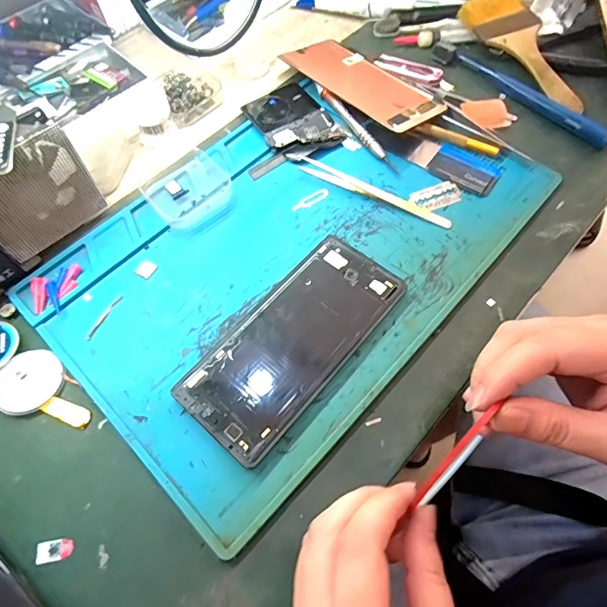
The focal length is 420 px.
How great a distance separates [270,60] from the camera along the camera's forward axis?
17.15 inches

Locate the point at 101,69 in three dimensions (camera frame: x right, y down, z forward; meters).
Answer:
(-0.207, -0.240, 0.427)

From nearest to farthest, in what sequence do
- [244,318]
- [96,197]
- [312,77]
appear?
[244,318]
[96,197]
[312,77]

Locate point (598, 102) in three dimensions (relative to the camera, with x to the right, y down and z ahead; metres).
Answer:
(0.270, -0.184, 0.386)

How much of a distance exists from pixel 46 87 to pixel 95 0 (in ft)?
0.35

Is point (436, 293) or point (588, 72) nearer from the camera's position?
point (436, 293)

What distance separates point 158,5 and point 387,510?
1.795 ft

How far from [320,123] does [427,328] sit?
0.21m

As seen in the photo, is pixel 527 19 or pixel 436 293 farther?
pixel 527 19

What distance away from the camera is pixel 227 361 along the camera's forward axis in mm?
279

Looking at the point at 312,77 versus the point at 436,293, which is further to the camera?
the point at 312,77

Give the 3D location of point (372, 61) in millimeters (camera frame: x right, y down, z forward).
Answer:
(70, -243, 420)

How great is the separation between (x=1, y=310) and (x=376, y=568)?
0.976ft

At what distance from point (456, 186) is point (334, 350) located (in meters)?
0.18

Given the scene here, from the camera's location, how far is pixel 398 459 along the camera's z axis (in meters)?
0.25

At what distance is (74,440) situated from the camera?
0.876 ft

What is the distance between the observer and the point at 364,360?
28.5 cm

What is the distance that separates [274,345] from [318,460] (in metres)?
0.08

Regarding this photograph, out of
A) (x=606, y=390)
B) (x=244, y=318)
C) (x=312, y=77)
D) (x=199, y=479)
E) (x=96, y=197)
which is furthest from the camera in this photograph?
(x=312, y=77)

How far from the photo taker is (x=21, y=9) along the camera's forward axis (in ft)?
1.50

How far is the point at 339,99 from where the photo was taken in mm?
379

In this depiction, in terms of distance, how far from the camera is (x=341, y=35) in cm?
45.8

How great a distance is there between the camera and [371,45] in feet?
1.43
